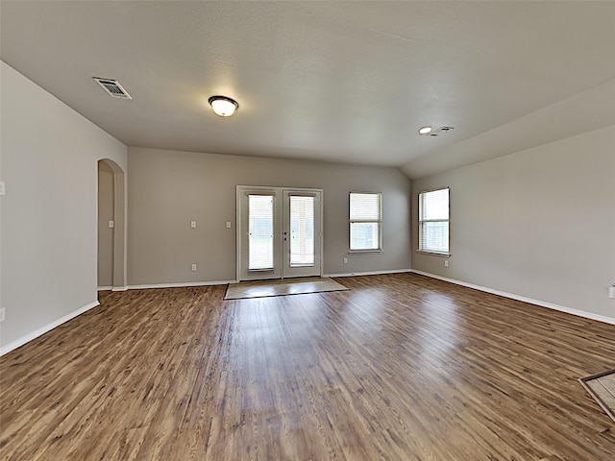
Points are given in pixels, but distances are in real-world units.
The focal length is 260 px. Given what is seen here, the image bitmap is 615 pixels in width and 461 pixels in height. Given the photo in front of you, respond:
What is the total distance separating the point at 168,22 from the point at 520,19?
8.36ft

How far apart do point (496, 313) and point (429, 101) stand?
3.01m

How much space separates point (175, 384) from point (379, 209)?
579 cm

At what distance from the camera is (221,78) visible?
266 cm

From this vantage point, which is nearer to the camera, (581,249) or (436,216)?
(581,249)

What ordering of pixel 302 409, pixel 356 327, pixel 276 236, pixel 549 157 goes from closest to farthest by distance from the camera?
1. pixel 302 409
2. pixel 356 327
3. pixel 549 157
4. pixel 276 236

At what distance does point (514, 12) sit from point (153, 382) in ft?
12.4

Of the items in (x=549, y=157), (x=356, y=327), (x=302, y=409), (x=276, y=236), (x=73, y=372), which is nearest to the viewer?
(x=302, y=409)

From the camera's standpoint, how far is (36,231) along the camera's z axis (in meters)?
2.83

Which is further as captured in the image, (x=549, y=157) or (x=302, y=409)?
(x=549, y=157)

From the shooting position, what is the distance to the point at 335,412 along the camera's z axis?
5.64 feet

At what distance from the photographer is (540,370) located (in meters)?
2.21

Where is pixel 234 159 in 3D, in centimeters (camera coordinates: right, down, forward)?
(-156, -152, 565)

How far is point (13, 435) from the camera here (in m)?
1.51

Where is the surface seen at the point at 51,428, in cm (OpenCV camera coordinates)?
(-153, 118, 157)

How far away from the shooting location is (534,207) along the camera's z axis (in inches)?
163

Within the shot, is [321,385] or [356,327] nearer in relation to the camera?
[321,385]

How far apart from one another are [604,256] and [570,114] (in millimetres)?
1867

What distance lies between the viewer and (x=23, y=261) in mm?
2672

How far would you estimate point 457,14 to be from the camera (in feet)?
6.05

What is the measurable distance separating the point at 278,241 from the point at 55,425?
14.8ft

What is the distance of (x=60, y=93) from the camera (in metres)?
3.00

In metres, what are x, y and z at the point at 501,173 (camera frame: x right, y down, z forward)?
(3.45, -1.02, 4.67)
